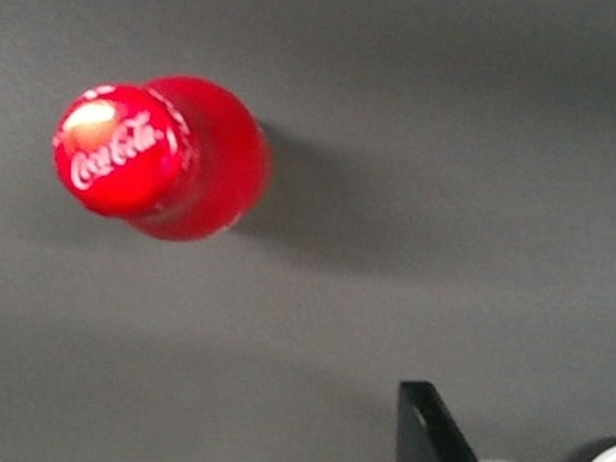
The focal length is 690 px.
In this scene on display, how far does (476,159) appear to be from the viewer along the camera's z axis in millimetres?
318

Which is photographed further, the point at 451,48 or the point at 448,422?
the point at 451,48

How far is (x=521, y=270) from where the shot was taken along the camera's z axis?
32.3 cm

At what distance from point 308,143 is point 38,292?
14.3 cm

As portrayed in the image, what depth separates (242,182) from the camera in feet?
0.649

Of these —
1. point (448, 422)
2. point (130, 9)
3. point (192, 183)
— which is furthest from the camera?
point (130, 9)

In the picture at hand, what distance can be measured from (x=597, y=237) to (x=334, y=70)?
140mm

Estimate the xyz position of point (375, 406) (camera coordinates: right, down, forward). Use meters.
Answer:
(0.029, 0.078, 0.324)

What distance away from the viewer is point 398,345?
32.3 cm

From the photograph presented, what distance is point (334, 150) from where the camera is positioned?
0.313m

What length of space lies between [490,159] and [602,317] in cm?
8.7

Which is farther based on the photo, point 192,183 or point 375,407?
point 375,407

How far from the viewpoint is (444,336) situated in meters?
0.324

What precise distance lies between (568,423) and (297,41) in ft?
0.693

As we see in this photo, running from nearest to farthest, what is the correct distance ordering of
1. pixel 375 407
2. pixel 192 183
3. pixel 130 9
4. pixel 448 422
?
pixel 448 422, pixel 192 183, pixel 130 9, pixel 375 407

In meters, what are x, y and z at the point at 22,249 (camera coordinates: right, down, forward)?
(-0.133, 0.009, 0.308)

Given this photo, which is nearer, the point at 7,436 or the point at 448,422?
the point at 448,422

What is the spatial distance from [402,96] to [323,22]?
0.049 m

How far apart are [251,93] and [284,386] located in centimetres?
13.5

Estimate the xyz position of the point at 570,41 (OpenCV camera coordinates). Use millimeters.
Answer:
(118, -86, 316)

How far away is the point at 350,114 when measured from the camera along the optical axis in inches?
12.29

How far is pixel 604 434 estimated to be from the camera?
0.332 meters

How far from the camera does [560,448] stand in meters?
0.331
